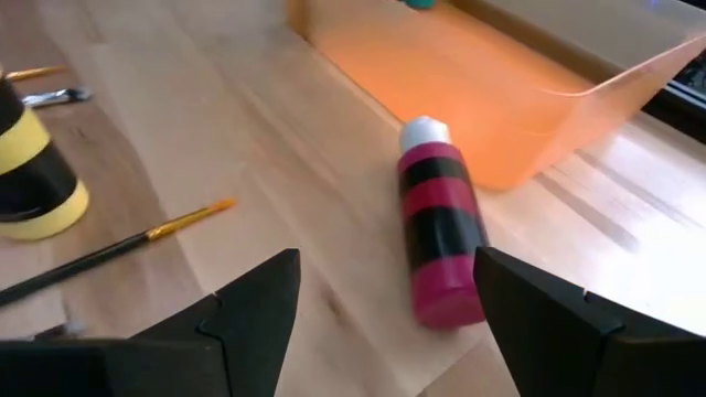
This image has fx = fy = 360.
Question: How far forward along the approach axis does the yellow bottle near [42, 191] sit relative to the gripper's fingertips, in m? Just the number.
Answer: 0.033

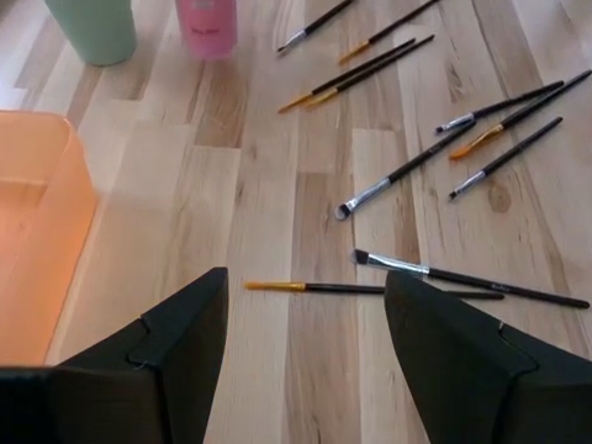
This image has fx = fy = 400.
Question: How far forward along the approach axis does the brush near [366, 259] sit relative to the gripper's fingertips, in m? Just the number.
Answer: 0.148

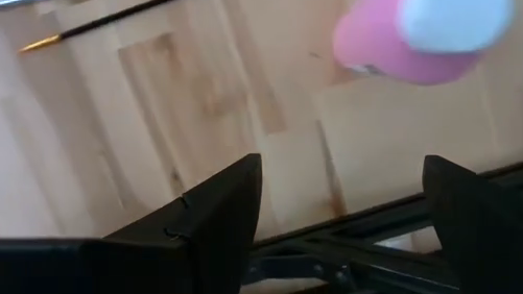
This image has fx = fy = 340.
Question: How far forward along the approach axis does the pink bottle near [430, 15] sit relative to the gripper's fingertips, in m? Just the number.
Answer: 0.012

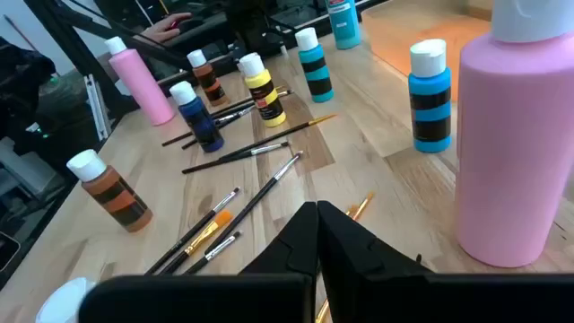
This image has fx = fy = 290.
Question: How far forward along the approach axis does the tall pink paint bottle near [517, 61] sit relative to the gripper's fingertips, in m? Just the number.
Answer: 0.026

